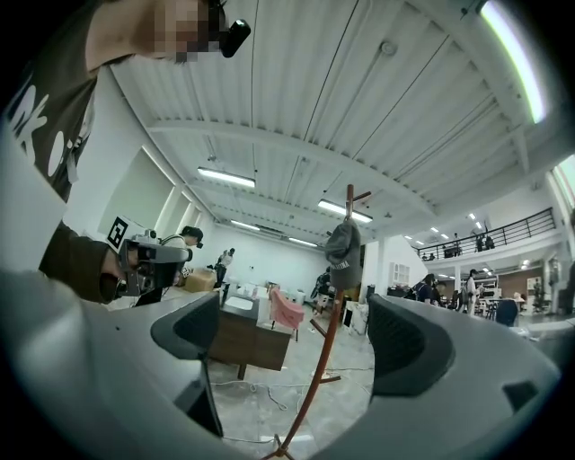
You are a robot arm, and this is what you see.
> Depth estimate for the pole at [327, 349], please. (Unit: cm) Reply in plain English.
Measured from the camera, the pole at [327, 349] is 41.7 cm away.
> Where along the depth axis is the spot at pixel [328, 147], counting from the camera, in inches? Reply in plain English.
From the viewpoint of this photo, the spot at pixel [328, 147] is 64.6 in away.
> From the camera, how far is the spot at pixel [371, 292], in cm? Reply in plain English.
The camera is separated from the spot at pixel [371, 292] by 324.0 cm.
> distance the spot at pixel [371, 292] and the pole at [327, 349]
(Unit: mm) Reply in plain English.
The pole at [327, 349] lies at a distance from the spot at pixel [371, 292] of about 3786 mm.
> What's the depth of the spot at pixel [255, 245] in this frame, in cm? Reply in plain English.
The spot at pixel [255, 245] sits 500.8 cm from the camera.
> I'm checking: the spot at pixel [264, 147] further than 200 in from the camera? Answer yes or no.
no
